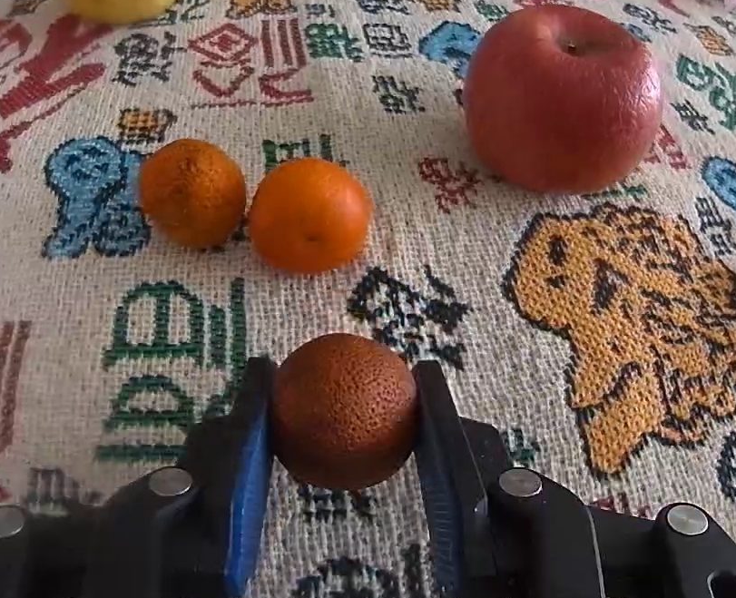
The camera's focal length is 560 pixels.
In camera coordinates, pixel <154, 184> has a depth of 5.5 inches.
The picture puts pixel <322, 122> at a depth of 7.5 inches.
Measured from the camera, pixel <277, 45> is 8.6 inches away.
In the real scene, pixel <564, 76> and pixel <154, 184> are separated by 4.7 inches, point to point.
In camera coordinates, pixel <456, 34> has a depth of 9.3 inches.
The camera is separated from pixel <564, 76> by 5.7 inches.
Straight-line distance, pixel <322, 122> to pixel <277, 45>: 2.2 inches.
